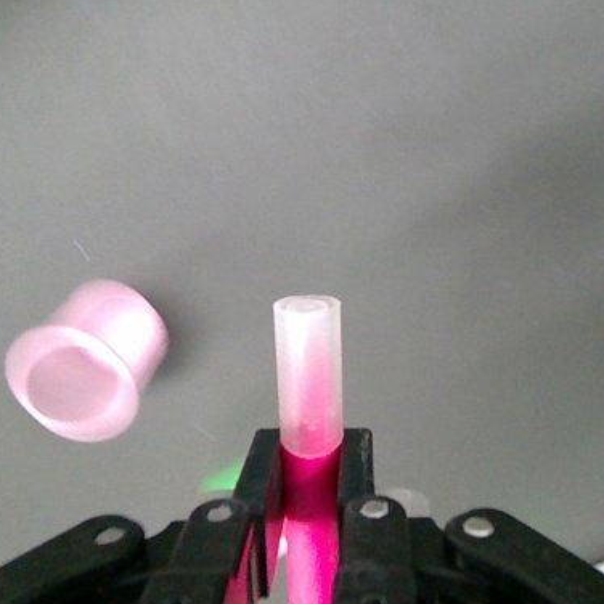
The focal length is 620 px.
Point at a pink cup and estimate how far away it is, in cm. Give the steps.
Location: (79, 370)
Endpoints: (36, 418), (150, 305)
Size in pixels = sqrt((150 - 36)^2 + (418 - 305)^2) = 161 px
Actual size: about 12.5 cm
Depth = focal length * actual size / size in pixels = 620 * 12.5 / 161 = 48.1 cm
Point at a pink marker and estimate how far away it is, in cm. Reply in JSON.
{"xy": [307, 322], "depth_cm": 14.6}
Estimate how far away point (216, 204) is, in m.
0.521
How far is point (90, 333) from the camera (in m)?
0.467
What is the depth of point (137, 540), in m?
0.111
